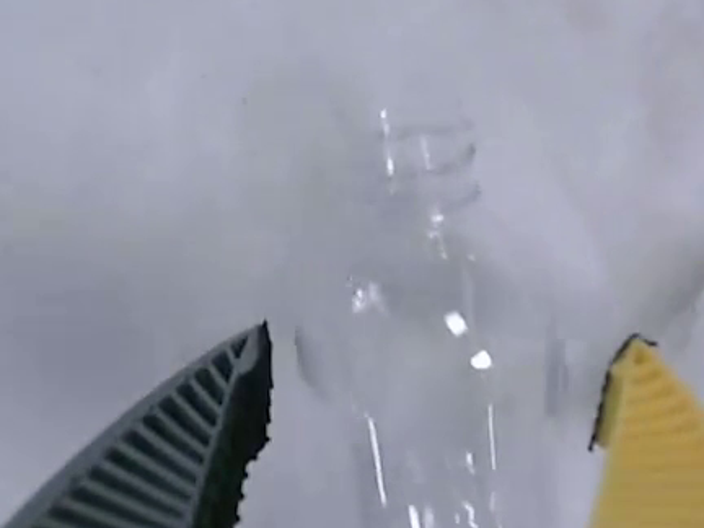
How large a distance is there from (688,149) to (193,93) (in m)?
0.089

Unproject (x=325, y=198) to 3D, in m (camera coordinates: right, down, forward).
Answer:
(-0.005, -0.012, 0.134)

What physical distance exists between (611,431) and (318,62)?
7.5cm

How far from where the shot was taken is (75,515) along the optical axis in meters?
0.087

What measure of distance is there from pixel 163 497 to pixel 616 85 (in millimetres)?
98

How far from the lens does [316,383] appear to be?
0.486ft

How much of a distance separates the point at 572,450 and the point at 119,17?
4.78 inches

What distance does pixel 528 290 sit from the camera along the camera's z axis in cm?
14.1

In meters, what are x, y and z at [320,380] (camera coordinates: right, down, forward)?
(-0.006, 0.023, 0.148)

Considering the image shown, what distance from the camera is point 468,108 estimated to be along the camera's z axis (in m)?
0.128

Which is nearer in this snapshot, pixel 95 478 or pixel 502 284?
pixel 95 478

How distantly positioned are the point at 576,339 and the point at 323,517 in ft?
0.217

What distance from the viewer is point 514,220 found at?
13.6 cm

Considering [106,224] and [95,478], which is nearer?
[95,478]

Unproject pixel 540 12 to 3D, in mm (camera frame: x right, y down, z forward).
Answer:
(31, -42, 122)

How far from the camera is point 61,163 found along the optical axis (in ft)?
0.433

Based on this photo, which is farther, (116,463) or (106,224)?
(106,224)

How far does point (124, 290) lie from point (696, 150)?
108mm

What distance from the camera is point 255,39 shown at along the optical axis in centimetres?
12.5

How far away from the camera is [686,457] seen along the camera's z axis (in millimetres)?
98

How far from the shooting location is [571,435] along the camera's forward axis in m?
0.154
